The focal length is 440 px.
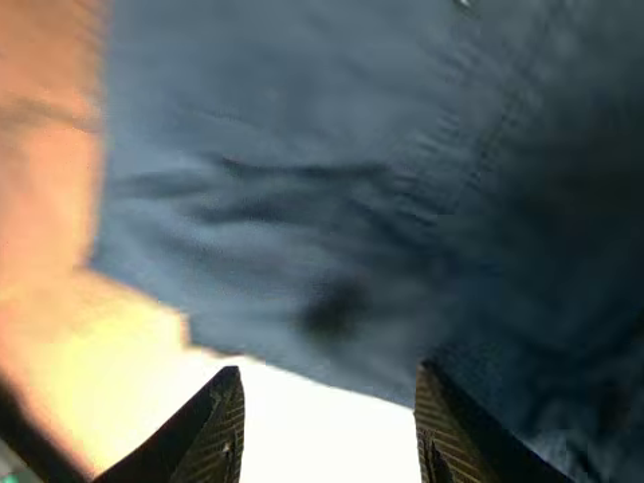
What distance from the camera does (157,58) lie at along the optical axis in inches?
6.52

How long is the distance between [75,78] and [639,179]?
207 mm

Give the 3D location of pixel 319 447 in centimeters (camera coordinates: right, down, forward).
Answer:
(-0.1, 8.2, 17.3)

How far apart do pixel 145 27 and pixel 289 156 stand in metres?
0.077

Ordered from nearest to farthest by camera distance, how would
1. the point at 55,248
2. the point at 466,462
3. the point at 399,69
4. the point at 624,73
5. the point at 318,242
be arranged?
the point at 466,462, the point at 624,73, the point at 399,69, the point at 318,242, the point at 55,248

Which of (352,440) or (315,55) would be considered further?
(352,440)

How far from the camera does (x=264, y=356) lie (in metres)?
0.173

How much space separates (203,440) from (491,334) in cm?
9.4

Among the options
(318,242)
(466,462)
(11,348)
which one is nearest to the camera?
(466,462)

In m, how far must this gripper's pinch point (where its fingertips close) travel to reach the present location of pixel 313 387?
0.076

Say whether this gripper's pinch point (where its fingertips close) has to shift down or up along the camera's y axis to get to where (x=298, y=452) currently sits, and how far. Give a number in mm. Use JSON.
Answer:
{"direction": "down", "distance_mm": 52}

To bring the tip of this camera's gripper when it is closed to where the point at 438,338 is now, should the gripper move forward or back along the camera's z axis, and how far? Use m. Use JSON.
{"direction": "forward", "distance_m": 0.045}

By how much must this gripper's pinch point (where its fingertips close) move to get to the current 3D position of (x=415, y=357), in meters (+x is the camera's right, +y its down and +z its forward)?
(0.030, 0.004, 0.050)

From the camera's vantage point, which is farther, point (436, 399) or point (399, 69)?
point (399, 69)

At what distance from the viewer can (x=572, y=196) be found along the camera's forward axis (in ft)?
0.378

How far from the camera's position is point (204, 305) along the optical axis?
0.596 ft

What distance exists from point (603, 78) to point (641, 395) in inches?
3.30

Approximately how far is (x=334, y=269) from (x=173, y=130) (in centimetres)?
8.4

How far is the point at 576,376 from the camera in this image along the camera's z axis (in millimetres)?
122

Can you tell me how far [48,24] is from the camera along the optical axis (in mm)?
183

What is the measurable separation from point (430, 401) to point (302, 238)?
0.280 ft

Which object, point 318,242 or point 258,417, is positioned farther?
point 258,417

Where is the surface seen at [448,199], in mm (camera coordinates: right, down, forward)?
(38, -13, 131)

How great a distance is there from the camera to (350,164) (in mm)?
143

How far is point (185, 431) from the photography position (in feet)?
0.223

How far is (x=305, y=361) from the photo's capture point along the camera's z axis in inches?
6.53

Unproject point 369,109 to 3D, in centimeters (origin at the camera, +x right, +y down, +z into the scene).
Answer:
(1.5, -4.1, 13.6)
